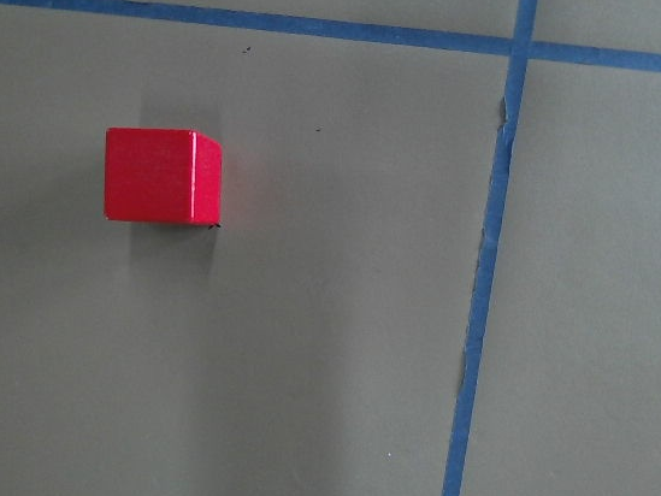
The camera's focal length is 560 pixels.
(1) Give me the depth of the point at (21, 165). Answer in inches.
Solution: Roughly 13.8 in.
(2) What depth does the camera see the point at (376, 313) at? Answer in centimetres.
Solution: Close to 33.3 cm.
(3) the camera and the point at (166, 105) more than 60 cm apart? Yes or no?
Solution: no
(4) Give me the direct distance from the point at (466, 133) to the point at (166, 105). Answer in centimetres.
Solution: Approximately 18.1 cm.
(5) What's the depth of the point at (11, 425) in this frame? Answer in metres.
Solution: Estimated at 0.357 m.
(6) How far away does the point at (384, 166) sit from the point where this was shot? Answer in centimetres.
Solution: Looks like 33.0 cm.
